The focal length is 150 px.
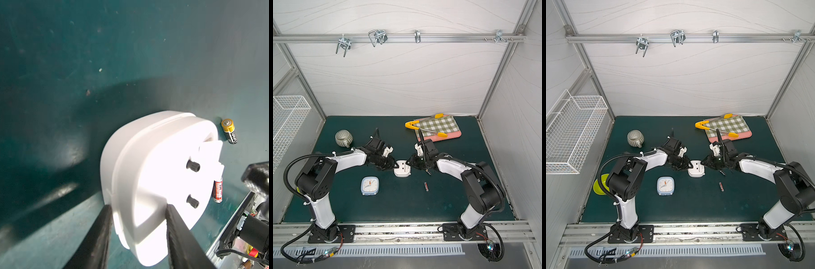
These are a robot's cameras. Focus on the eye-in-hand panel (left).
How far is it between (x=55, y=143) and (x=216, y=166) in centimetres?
12.3

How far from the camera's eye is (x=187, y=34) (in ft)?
0.39

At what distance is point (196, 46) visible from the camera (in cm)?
13.0

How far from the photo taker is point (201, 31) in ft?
0.42

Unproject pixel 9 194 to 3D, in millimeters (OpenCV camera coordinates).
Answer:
(-59, 27, 73)

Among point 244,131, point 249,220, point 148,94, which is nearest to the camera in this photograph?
point 148,94

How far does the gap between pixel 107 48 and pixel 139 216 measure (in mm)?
87

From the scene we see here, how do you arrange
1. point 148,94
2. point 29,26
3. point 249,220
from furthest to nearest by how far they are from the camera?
point 249,220 → point 148,94 → point 29,26

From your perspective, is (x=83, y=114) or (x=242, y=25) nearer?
(x=83, y=114)

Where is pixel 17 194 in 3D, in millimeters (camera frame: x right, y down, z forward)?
(-57, 27, 75)

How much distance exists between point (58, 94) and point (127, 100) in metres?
0.04

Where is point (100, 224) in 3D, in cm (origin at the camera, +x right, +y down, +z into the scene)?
(-1.8, 4.4, 8.0)

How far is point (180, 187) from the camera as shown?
0.10 m

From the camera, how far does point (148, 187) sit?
0.268 ft

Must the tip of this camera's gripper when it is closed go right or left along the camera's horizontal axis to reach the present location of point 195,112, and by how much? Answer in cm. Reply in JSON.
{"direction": "right", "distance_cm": 6.1}

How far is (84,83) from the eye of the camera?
0.261 ft

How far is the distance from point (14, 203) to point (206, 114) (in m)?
0.18

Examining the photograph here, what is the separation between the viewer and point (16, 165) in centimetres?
7.2

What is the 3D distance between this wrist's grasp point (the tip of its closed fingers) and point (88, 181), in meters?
0.04

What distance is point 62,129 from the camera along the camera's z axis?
0.08 meters

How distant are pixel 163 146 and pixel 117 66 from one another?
5.1 centimetres

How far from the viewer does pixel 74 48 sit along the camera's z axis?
73 mm

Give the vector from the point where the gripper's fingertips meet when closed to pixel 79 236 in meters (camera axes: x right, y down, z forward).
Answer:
(-0.040, 0.016, 0.008)

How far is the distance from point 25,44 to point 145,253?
11.7cm

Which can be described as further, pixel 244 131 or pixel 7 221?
pixel 244 131

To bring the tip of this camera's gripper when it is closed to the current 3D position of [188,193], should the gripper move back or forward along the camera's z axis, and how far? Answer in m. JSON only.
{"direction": "forward", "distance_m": 0.019}

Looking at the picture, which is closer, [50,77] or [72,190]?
[50,77]
